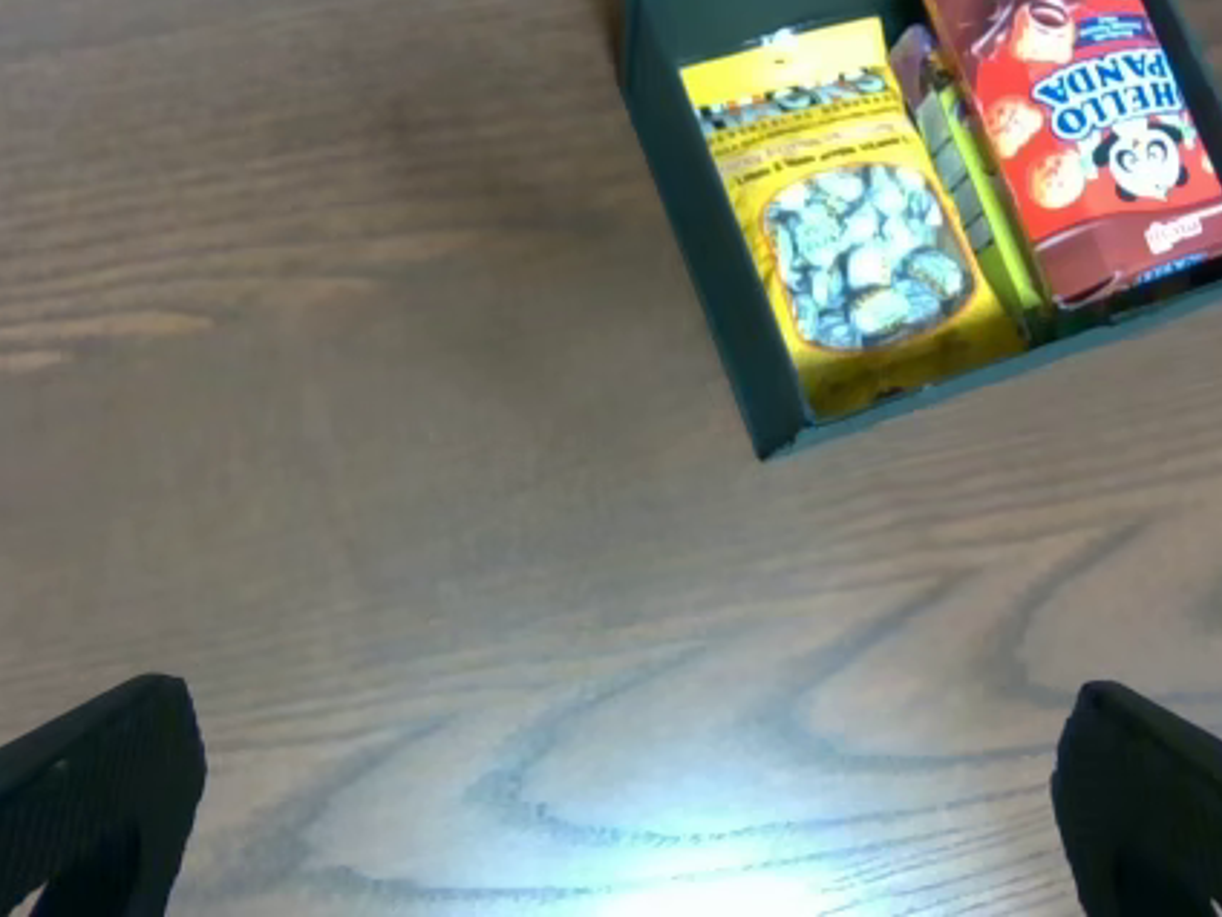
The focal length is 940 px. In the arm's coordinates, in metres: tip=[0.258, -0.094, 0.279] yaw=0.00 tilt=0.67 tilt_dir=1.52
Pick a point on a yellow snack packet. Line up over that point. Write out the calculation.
Yellow snack packet: at (892, 321)
Going straight down, the gripper lands at: (587, 635)
Gap right in the picture ≈ 0.120 m
Gap up in the picture ≈ 0.124 m
Picture right, in the arm's axes = (cos(yaw), sin(yaw)) = (cos(0.00), sin(0.00)) = (1.000, 0.000)
Picture up, in the arm's axes = (-sin(yaw), cos(yaw)) = (0.000, 1.000)
Move = gap right × picture right + gap up × picture up = 0.120 × (1.000, 0.000) + 0.124 × (0.000, 1.000) = (0.120, 0.124) m
Target = tip + move = (0.258, -0.094) + (0.120, 0.124) = (0.378, 0.030) m
Distance to move = √(0.120² + 0.124²) = 0.173 m
Already lined up (within 0.02 m)? 0.173 ≥ 0.02, so no
